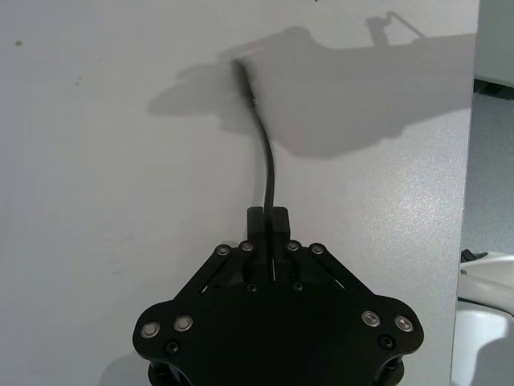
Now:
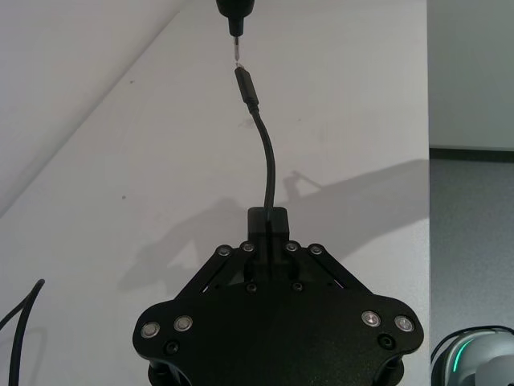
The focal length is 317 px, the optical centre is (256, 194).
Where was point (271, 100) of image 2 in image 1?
out of view
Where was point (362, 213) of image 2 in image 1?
[388, 106]
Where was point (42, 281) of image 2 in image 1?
out of view
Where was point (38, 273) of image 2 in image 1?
out of view
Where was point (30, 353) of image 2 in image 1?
out of view
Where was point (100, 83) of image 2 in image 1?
out of view
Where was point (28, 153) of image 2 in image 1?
out of view
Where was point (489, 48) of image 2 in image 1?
out of view
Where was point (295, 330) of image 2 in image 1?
on the gripper
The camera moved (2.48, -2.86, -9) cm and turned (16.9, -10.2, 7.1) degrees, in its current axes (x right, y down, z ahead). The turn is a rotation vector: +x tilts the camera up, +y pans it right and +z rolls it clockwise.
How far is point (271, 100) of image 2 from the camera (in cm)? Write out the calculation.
Match in image 1: out of view, so can't triangulate
Estimated depth ~ 42.9 cm
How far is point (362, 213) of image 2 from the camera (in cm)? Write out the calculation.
Match in image 1: (388, 106)
Lens distortion: small
With the camera's turn undone = (388, 106) rotated by (-16.9, 10.2, -7.1) degrees = (445, 178)
Disparity in x = 445 - 362 = 83 px
Pixels from centre = 445 - 256 = 189 px
Depth = (focal length * move right - pixels from centre * move ahead) / disparity = (317 * 2.48 - 189 * (-9)) / 83 = (786.16 - (-1701)) / 83 = 2487.16 / 83 = 30.0 cm
